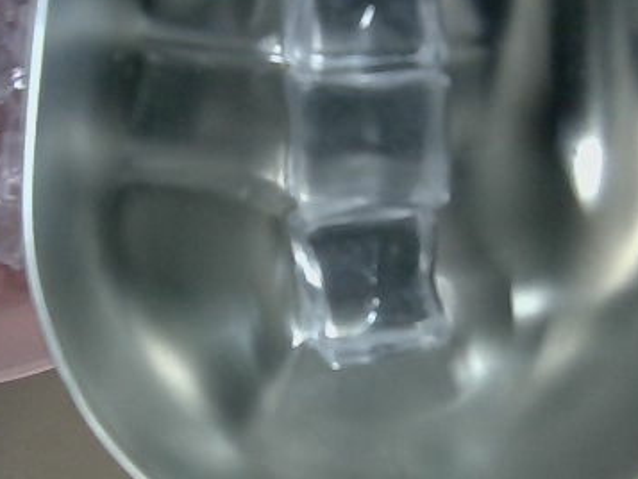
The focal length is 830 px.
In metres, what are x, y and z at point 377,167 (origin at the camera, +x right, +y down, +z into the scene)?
(0.010, -0.012, 0.140)

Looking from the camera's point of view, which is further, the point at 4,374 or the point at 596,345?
the point at 4,374

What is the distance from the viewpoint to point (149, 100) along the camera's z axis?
0.143 meters

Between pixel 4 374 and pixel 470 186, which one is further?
pixel 4 374

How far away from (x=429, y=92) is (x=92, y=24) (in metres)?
0.058

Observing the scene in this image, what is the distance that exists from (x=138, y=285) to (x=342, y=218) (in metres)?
0.035

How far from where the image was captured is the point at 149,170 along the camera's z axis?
5.52 inches

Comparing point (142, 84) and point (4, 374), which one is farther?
point (4, 374)

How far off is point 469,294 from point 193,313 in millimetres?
46

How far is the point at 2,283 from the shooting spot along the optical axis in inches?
11.14

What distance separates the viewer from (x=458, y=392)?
12.9 cm

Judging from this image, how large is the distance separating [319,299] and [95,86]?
0.052 meters

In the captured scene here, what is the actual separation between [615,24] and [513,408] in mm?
71

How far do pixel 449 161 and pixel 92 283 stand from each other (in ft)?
0.207

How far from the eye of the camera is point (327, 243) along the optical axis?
13.5 centimetres

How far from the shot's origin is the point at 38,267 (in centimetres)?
12.8

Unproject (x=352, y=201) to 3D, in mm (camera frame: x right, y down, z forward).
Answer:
(6, -6, 137)

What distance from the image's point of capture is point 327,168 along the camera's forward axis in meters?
0.139

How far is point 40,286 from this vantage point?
4.97 inches

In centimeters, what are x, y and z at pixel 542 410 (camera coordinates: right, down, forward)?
(3.5, 2.7, 12.7)

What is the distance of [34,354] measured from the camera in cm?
25.8
